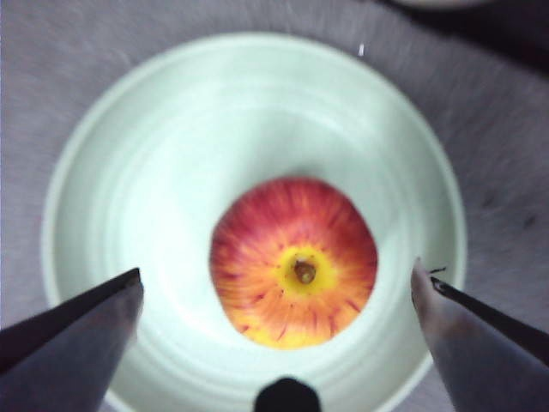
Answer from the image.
> Which one is farther, camera-wise: the apple seen at <295, 262> or the green plate seen at <171, 154>?
A: the apple B: the green plate
B
> Is the spot at <152, 24> further back in the scene than the spot at <338, 202>?
A: No B: Yes
B
> Tell me the distance between the camera and the spot at <412, 201>.
A: 212 millimeters B: 98 millimeters
A
